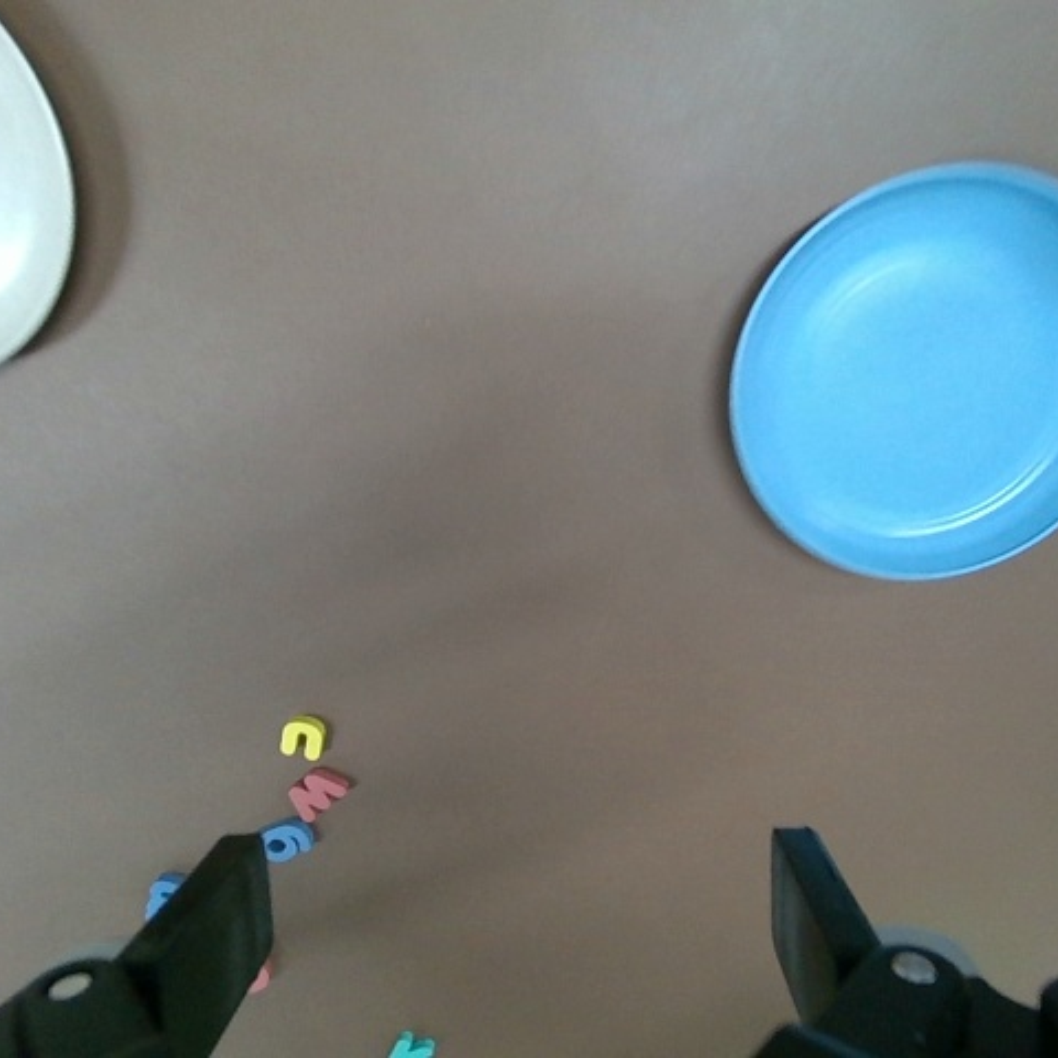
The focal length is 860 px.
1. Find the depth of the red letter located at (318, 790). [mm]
511
